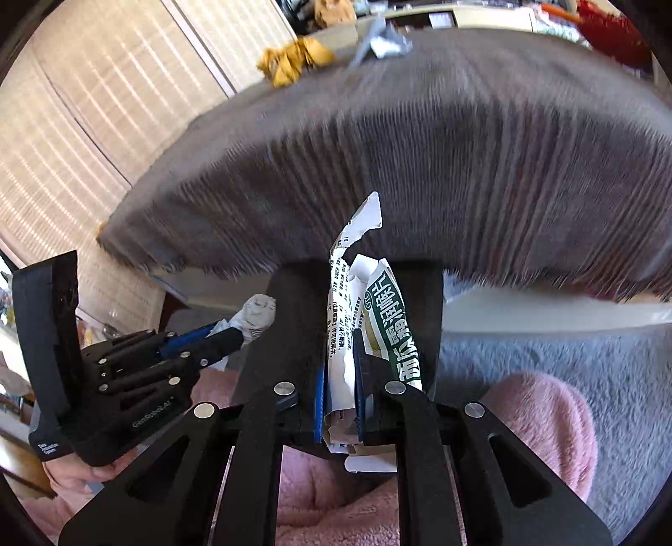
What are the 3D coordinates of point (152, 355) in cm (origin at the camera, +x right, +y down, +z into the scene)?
(-13.8, 5.9, 15.2)

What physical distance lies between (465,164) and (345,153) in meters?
0.067

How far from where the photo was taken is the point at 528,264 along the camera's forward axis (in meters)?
0.173

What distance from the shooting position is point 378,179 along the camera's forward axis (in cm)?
14.8

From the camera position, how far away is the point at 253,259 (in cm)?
28.6

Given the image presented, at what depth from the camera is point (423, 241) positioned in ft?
0.630

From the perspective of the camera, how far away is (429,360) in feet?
0.610

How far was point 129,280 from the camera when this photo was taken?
0.556m

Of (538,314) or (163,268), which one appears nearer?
(538,314)

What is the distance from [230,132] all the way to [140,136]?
2.376ft

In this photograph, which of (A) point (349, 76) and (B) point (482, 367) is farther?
(B) point (482, 367)

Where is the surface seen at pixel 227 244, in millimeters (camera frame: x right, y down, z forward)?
(-118, -35, 265)

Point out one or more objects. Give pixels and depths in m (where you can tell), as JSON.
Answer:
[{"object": "yellow crumpled wrapper", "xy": [295, 63], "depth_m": 0.236}, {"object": "dark bin", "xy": [295, 302], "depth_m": 0.270}, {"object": "grey wrapper", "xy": [383, 43]}, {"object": "torn green-and-white carton", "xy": [379, 318], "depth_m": 0.129}, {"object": "wad", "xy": [258, 316], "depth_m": 0.194}]

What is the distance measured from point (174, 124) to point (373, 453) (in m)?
0.972

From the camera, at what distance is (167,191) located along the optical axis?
21.0 cm

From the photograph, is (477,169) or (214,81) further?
(214,81)

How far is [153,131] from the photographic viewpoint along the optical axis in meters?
0.597

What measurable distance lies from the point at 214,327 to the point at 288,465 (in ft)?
0.757
